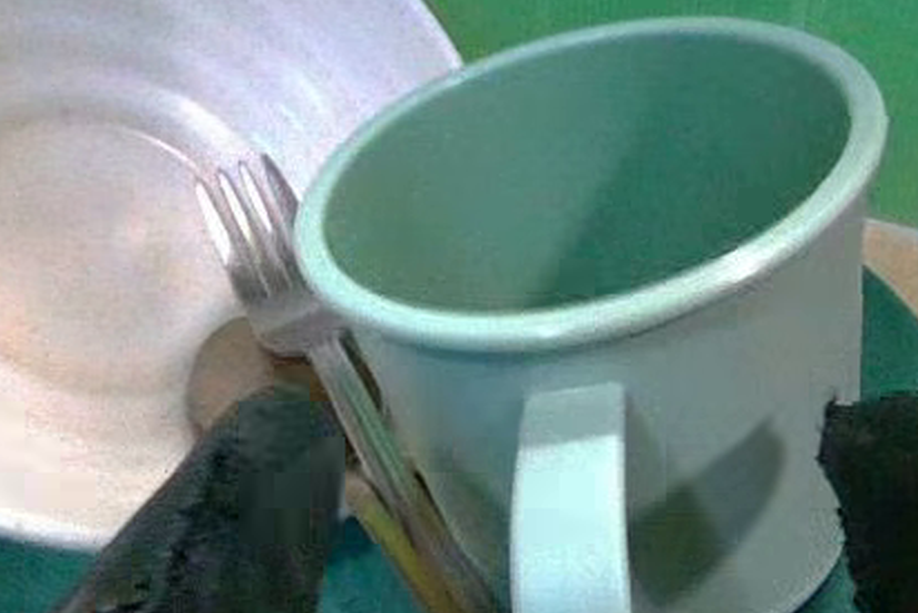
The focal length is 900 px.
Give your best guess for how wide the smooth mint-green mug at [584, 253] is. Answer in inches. roughly 2.7 inches
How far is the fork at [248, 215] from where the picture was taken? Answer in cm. roughly 20.7 centimeters
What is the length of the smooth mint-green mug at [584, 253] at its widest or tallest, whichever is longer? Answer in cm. roughly 10.4 centimeters
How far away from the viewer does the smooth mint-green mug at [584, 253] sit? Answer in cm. roughly 17.6 centimeters
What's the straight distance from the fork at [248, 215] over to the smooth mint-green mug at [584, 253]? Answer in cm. roughly 8.2 centimeters
